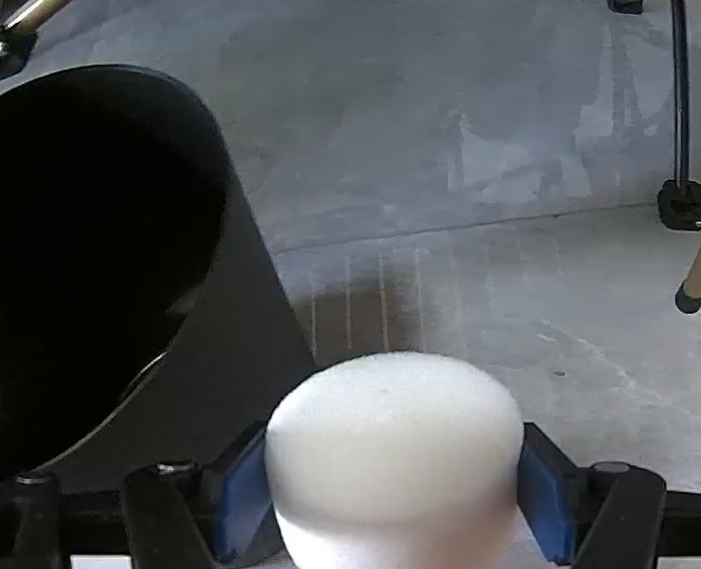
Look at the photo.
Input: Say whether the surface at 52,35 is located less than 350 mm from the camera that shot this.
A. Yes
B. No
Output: B.
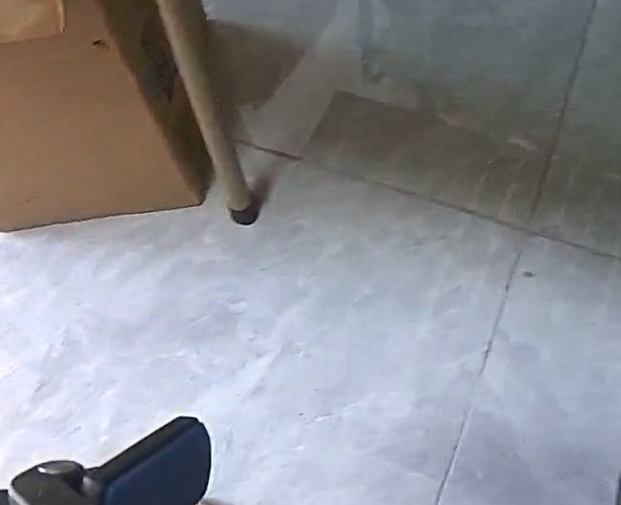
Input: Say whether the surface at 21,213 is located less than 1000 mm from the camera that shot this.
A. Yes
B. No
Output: A.
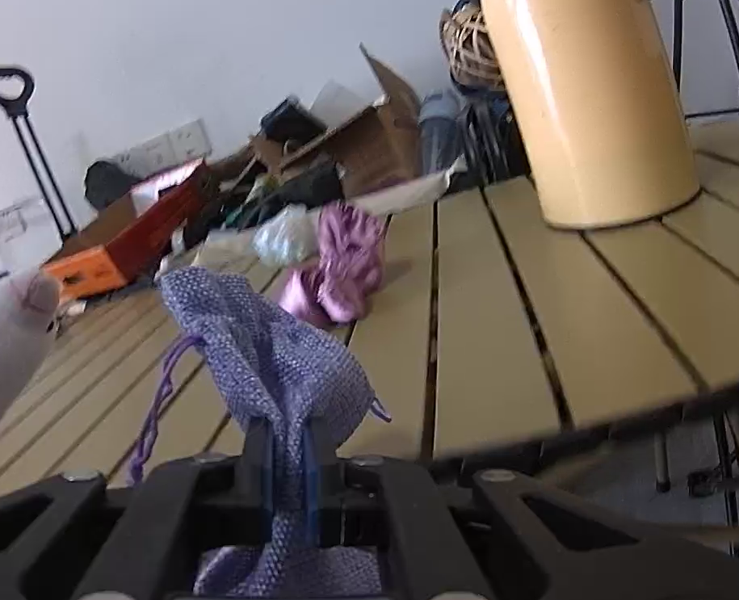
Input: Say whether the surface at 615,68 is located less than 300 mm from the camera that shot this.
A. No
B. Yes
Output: A.
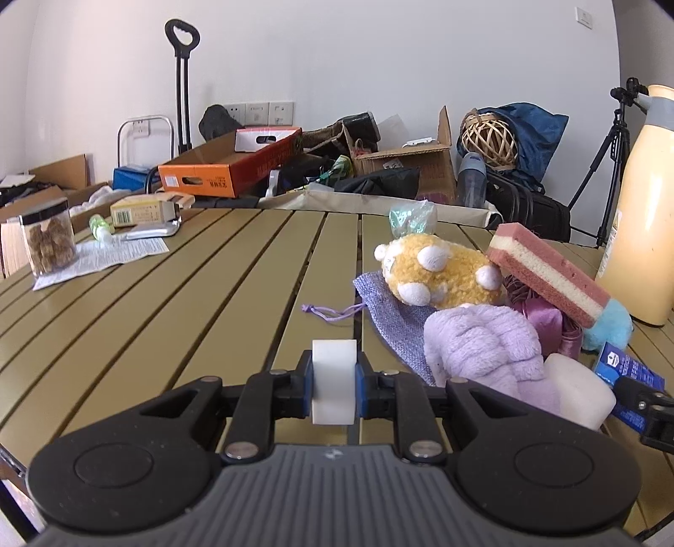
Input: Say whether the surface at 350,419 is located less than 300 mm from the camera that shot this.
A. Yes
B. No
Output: A.
